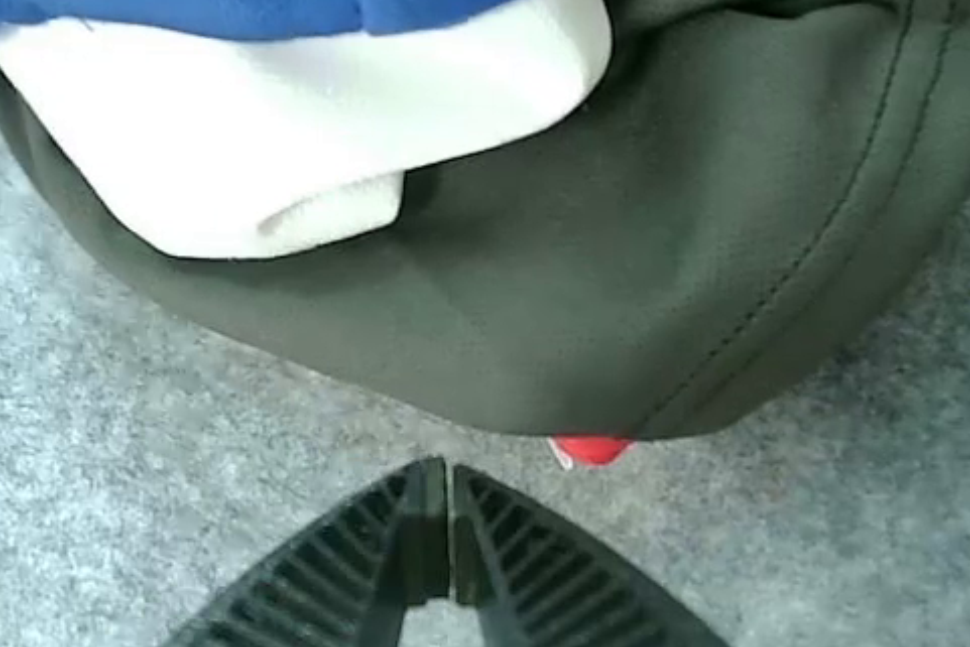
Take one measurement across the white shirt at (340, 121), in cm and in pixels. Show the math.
Actual size ≈ 8.4 cm
Edge pixels: (61, 148), (583, 98)
Size in the image = √((583 − 61)² + (148 − 98)²) = 524 px
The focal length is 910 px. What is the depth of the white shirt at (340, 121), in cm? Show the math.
Depth = focal length × actual size / size in the image = 910 × 8.4 / 524 = 14.6 cm
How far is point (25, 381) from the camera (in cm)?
22.5
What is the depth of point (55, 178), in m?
0.158
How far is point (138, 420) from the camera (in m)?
0.216
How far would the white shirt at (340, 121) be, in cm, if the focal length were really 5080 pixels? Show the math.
Depth = focal length × actual size / size in the image = 5080 × 8.4 / 524 = 81.4 cm
